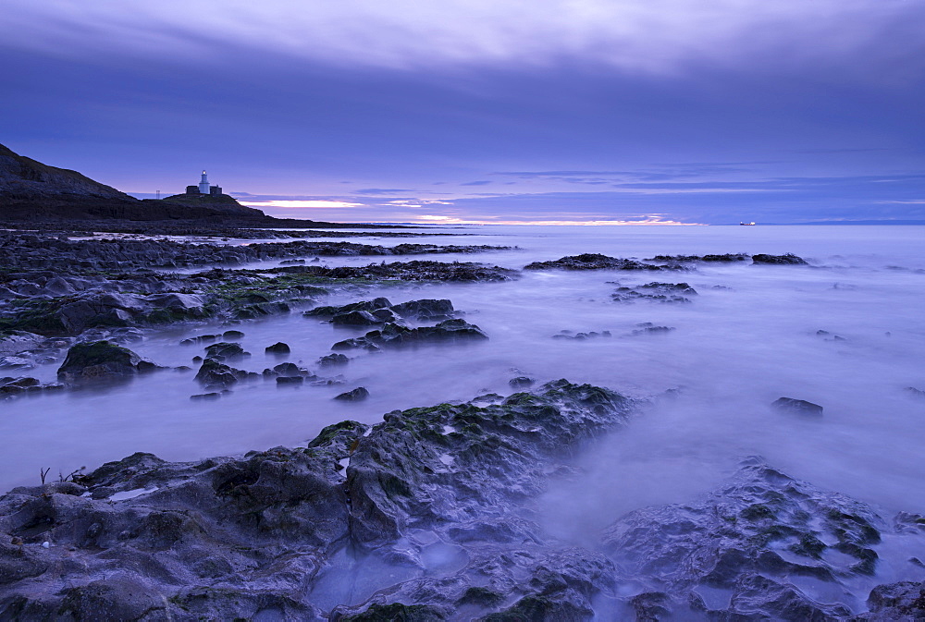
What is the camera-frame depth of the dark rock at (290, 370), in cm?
522.7
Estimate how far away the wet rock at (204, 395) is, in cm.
455.1
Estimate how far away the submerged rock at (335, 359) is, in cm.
569.1
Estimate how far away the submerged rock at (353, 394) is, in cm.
462.5
